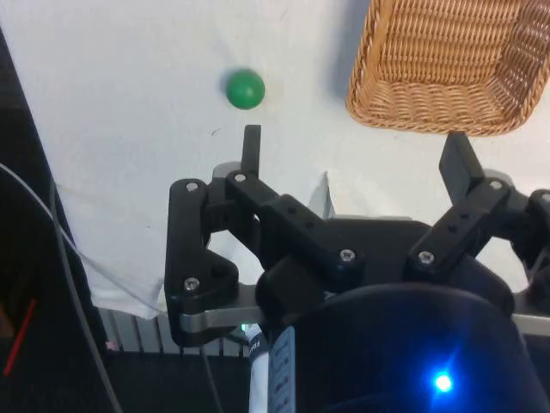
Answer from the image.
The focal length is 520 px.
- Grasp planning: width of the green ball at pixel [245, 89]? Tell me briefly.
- 4.4 cm
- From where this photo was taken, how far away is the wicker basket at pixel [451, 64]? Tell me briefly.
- Its depth is about 56.7 cm.
